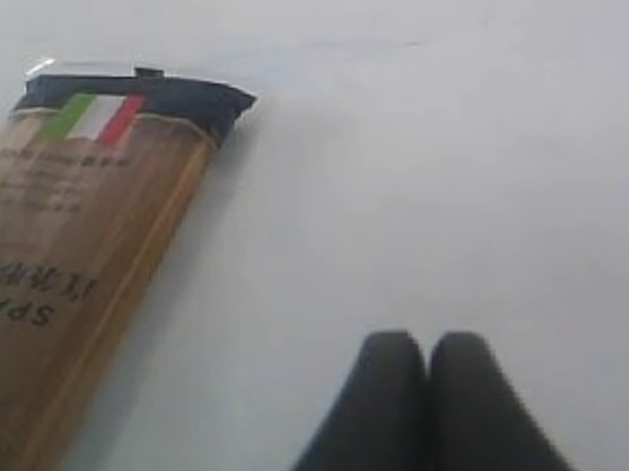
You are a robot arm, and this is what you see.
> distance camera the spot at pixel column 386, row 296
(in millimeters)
381
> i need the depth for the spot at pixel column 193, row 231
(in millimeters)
419
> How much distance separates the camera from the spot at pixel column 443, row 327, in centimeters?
36.7
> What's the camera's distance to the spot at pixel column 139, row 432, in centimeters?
35.1
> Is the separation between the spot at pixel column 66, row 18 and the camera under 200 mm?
No
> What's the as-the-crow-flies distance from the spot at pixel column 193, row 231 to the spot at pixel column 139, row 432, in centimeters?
9.3
